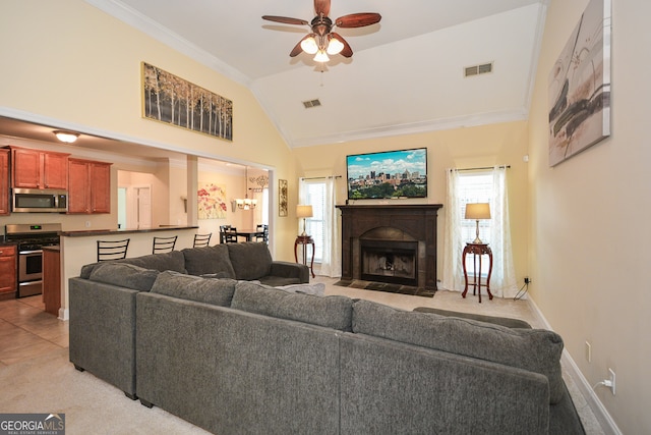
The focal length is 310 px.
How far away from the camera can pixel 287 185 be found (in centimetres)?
686

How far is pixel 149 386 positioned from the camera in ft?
6.73

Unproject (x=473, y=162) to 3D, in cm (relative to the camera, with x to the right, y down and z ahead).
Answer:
(251, -93, 519)

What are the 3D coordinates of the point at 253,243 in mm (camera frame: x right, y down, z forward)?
(-1060, 391, 4512)

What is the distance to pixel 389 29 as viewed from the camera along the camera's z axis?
4.07 meters

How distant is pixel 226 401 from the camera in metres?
1.72

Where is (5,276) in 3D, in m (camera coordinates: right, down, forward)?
(-4.95, 0.91, 4.72)

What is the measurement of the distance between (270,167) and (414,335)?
5.47m

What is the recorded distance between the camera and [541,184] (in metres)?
3.77

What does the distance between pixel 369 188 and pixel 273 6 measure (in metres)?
3.42

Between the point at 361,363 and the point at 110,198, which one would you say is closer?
the point at 361,363

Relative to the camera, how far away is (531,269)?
14.9ft

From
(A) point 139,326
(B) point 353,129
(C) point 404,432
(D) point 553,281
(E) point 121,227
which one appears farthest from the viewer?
(E) point 121,227

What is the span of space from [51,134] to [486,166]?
748 centimetres

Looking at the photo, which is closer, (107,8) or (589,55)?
(589,55)

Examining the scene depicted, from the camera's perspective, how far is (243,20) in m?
3.89

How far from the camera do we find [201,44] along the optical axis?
4.44m

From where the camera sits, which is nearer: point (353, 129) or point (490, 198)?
point (490, 198)

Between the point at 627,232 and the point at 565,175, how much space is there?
1.30 meters

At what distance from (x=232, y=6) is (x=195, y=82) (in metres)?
1.42

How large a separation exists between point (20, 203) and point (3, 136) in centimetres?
130

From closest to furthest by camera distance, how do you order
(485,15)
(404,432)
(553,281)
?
(404,432) < (553,281) < (485,15)

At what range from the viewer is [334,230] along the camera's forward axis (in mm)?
6352
